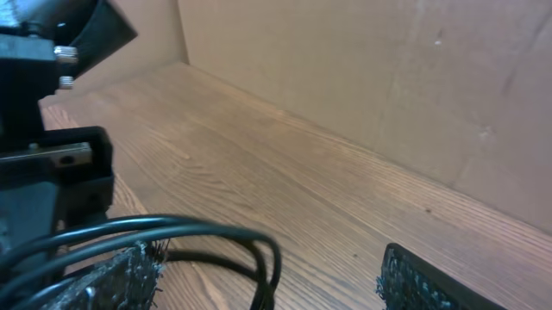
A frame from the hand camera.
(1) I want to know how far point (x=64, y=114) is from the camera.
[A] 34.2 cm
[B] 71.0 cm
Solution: B
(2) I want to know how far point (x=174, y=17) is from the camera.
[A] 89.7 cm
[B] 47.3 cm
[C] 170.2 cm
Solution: A
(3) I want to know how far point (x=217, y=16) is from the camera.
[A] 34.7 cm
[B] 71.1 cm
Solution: B
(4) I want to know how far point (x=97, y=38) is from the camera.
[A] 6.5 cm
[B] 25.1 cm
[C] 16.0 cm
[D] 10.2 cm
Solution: C
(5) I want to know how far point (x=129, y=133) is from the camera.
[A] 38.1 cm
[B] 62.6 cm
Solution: B
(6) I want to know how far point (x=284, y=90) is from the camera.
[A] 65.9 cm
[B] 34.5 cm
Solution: A
